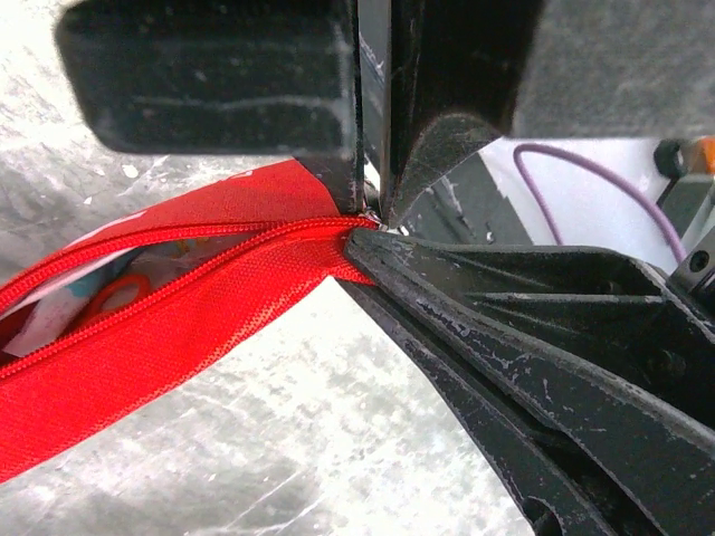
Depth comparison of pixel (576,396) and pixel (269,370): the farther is pixel (269,370).
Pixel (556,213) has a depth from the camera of 479 millimeters.
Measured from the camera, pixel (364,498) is 347 millimeters away.
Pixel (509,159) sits 436 millimeters from the camera.
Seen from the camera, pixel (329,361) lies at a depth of 330 millimeters.
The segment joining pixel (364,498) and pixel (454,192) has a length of 267 millimeters.
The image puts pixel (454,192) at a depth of 392 millimeters.
